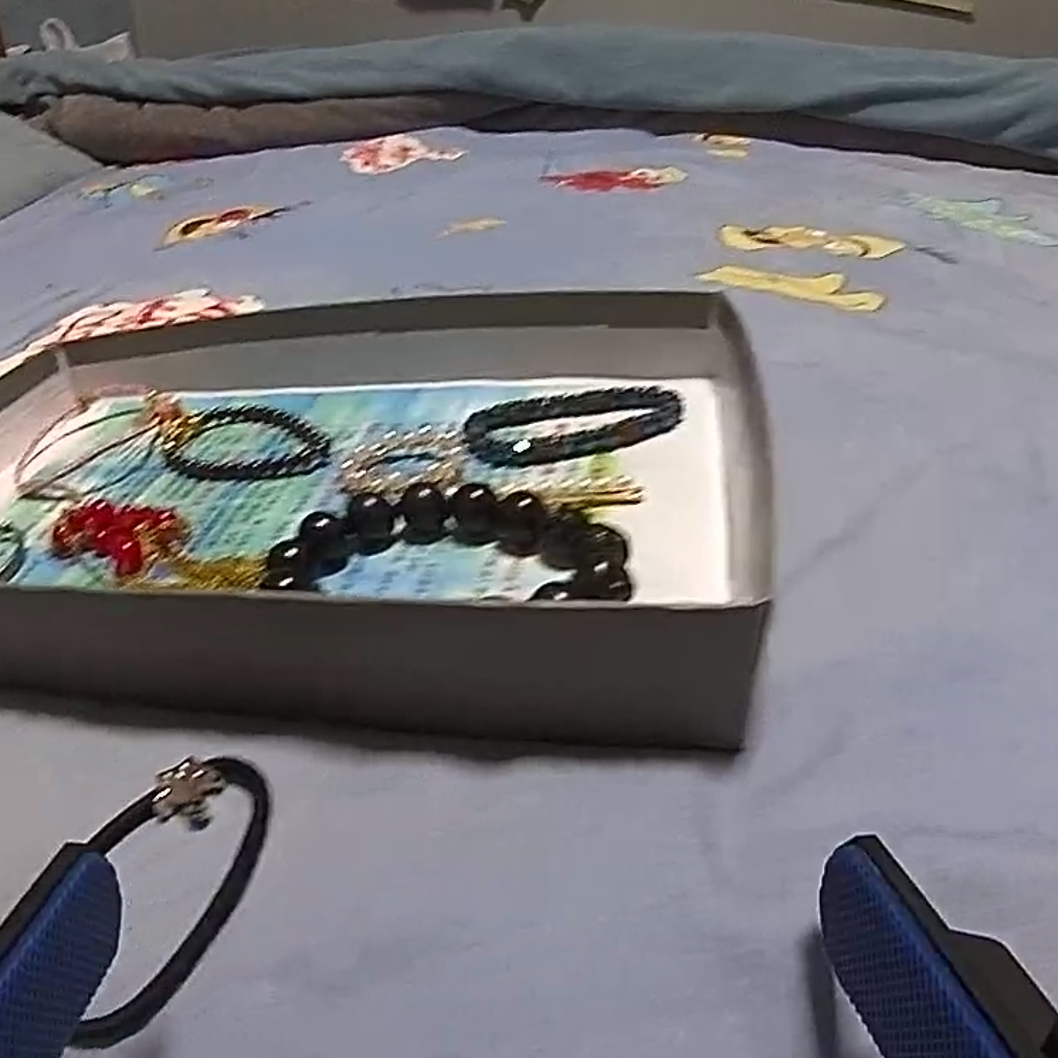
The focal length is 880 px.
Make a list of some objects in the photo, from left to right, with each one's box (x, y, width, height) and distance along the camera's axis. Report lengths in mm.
red bead bracelet: [50, 499, 134, 81]; 256 mm
black hair tie: [71, 756, 201, 293]; 167 mm
black hair tie: [157, 404, 175, 77]; 287 mm
black bead bracelet: [258, 484, 376, 119]; 209 mm
black bead bracelet: [462, 386, 223, 82]; 290 mm

